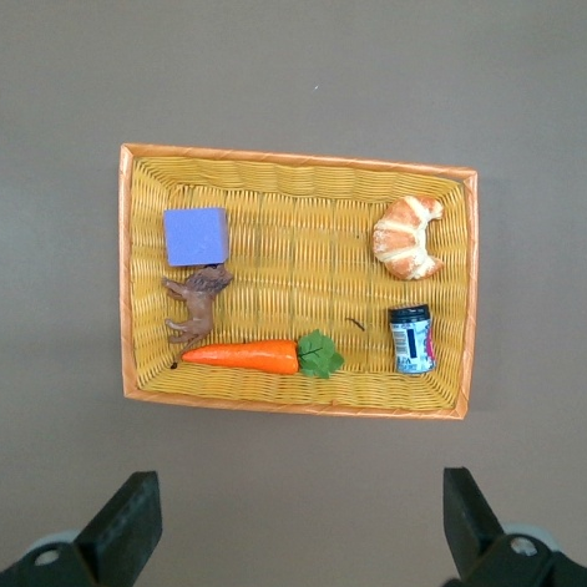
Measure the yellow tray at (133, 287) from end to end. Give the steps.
Real size ≈ 39.0 cm
Edge pixels: (121, 272), (476, 296)
Size in pixels = √((476 − 121)² + (296 − 272)²) = 356 px
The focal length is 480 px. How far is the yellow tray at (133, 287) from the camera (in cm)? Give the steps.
Distance = focal length × real size ÷ size in pixels = 480 × 39.0 ÷ 356 = 52.6 cm
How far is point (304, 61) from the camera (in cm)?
57.4
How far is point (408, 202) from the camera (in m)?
0.55
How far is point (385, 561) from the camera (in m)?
0.62
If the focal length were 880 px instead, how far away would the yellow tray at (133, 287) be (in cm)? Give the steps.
Distance = focal length × real size ÷ size in pixels = 880 × 39.0 ÷ 356 = 96.4 cm
